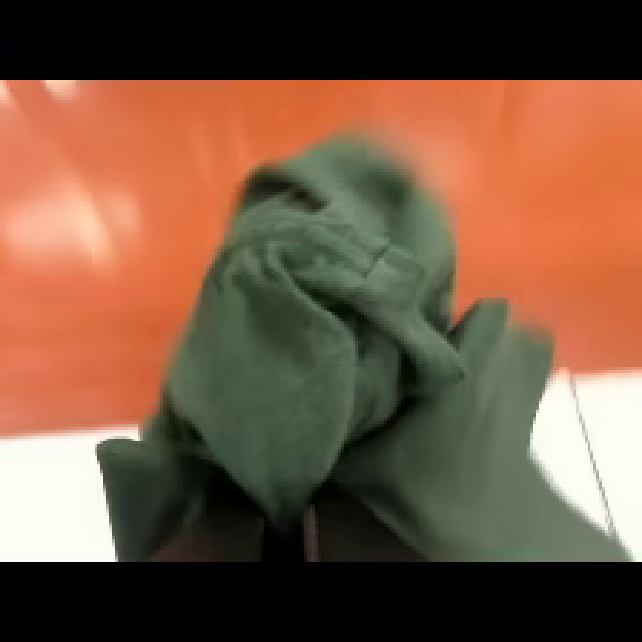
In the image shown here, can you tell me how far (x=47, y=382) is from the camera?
727 mm

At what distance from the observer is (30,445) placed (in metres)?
0.69
